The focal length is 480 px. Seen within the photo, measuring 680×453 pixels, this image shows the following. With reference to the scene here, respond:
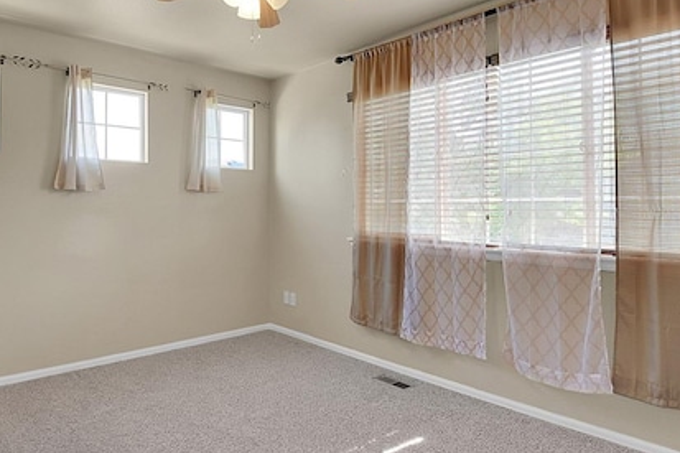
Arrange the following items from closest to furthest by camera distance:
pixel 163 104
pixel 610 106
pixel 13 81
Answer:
pixel 610 106 → pixel 13 81 → pixel 163 104

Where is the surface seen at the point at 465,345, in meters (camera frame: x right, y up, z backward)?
(0.81, -0.77, -3.28)

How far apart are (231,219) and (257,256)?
48cm

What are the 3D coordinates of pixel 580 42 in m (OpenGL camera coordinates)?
(1.30, 1.01, -2.69)

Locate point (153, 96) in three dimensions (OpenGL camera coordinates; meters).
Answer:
(-1.61, 1.13, -4.02)

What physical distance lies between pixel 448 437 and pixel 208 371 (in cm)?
185

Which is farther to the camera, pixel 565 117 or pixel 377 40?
pixel 377 40

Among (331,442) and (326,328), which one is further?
(326,328)

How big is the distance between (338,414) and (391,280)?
42.4 inches

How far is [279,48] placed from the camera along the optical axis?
3880 millimetres

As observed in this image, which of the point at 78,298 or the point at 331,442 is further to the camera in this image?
the point at 78,298

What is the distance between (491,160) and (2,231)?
11.1 feet

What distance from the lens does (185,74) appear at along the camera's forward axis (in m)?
4.21

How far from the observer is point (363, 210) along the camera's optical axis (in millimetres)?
3911

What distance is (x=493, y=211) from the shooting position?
3.12 metres

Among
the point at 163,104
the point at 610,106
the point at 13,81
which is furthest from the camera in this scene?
the point at 163,104

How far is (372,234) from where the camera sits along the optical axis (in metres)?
3.83

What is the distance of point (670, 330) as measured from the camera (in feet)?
8.13

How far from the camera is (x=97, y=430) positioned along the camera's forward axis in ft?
8.74

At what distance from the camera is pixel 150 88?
3.98 m

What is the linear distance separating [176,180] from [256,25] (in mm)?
1571

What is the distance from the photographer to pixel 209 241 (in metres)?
4.47

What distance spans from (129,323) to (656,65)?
13.0 feet
